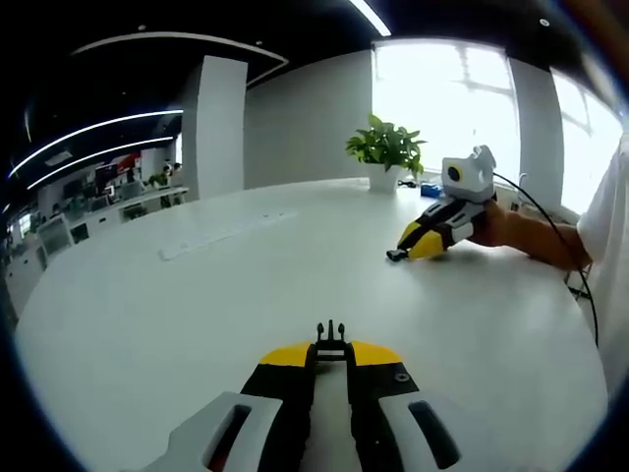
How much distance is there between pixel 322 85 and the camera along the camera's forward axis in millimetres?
2083

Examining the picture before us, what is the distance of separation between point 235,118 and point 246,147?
3.497 feet

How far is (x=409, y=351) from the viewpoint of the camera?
0.424 feet

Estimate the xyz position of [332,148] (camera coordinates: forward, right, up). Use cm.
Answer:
(237.5, 9.9, 122.1)

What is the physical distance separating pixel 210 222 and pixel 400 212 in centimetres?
47.5

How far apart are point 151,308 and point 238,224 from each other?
0.28 m

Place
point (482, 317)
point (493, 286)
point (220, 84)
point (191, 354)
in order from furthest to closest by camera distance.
point (220, 84), point (493, 286), point (482, 317), point (191, 354)

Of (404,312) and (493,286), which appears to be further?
(493,286)

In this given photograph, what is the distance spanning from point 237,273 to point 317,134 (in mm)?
2629

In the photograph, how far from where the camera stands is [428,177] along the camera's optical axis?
1.91 metres

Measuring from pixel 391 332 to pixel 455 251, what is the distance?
0.741 feet

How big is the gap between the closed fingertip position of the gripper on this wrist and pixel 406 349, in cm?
6.7

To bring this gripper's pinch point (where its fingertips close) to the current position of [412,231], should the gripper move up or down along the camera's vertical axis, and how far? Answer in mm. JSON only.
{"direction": "up", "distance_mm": 74}

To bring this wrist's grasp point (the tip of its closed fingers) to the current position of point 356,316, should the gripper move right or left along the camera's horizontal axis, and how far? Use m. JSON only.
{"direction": "right", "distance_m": 0.029}

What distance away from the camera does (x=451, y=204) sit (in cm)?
27.5

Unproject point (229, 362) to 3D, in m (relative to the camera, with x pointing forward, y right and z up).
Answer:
(0.118, -0.066, -0.079)

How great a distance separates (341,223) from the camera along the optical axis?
41.8 cm

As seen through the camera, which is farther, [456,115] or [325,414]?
[456,115]

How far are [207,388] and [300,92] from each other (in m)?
3.12

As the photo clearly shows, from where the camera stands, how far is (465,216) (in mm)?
238

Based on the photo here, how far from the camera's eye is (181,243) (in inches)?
12.57

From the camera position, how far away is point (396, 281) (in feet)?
0.72

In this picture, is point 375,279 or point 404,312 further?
point 375,279

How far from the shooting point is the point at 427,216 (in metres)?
0.28

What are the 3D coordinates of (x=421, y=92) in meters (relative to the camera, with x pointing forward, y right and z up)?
(1.661, 1.074, 1.725)

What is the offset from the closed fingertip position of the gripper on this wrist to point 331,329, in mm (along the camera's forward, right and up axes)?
(16, 8, -8)

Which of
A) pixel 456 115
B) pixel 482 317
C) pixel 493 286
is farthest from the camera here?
pixel 456 115
